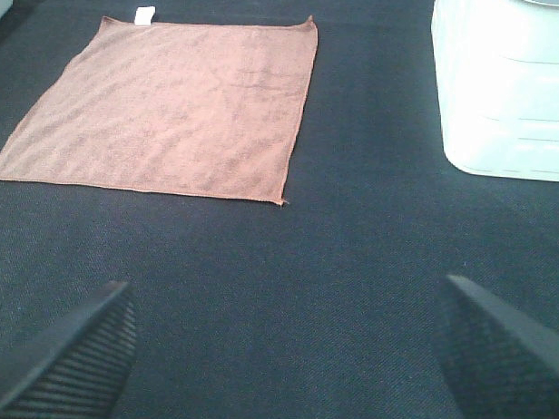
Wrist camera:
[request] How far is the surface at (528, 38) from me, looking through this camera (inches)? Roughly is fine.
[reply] 13 inches
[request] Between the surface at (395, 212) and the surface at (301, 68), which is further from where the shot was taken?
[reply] the surface at (301, 68)
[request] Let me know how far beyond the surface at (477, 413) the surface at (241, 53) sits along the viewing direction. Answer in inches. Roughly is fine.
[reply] 20 inches
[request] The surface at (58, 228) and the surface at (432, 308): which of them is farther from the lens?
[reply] the surface at (58, 228)
